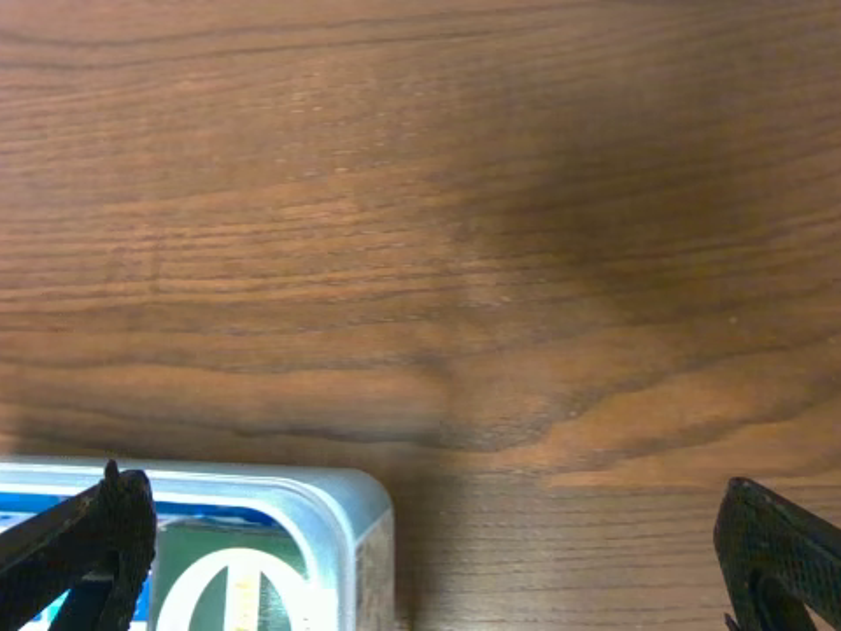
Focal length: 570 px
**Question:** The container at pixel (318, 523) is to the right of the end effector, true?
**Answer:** No.

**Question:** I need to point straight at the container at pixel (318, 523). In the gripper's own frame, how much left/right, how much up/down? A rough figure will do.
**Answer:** Left by 30 mm / down by 37 mm.

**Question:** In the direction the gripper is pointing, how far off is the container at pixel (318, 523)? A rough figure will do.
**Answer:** 36 mm.

